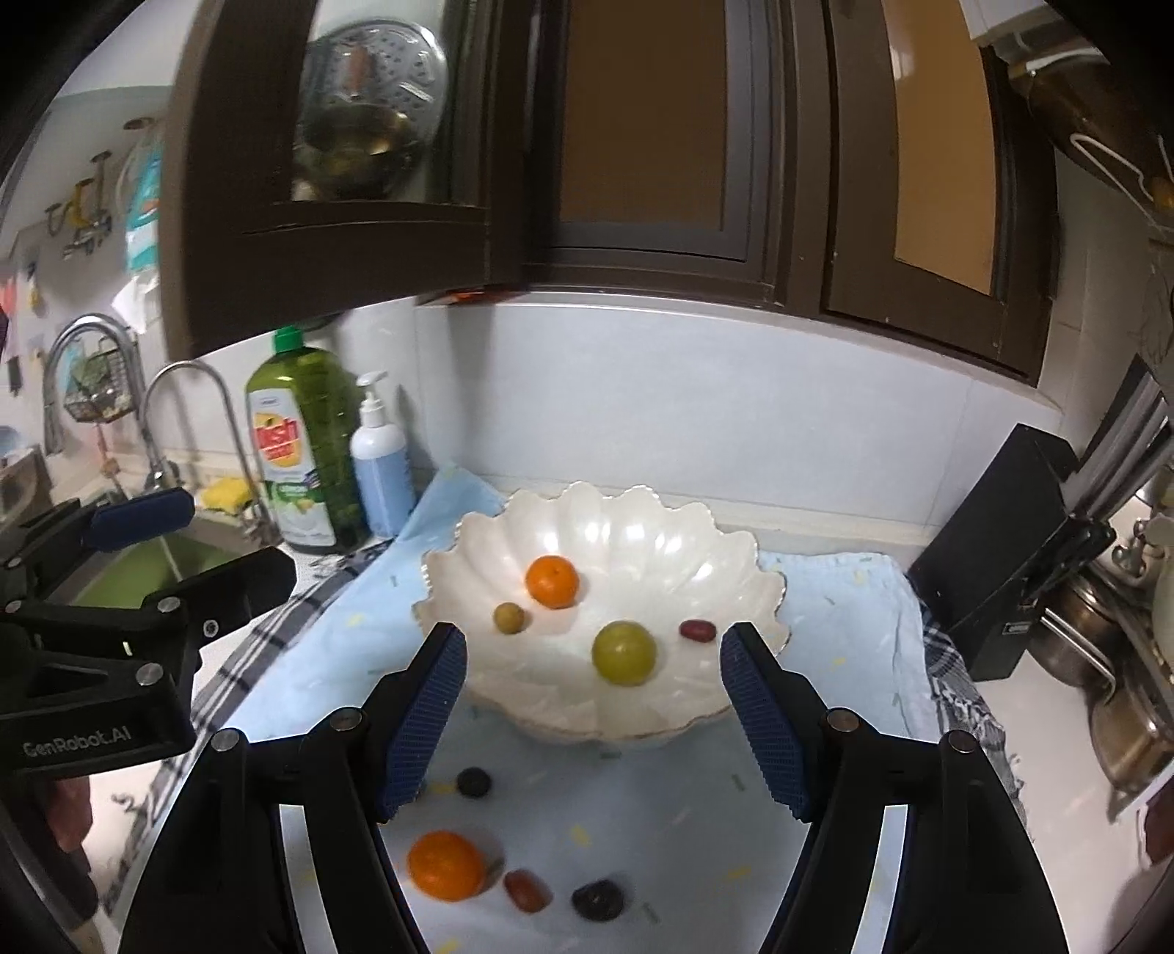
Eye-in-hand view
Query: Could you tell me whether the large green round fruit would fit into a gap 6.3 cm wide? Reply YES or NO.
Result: YES
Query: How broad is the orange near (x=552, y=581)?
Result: 5 cm
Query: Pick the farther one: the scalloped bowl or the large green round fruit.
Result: The scalloped bowl
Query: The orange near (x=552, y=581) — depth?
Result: 38 cm
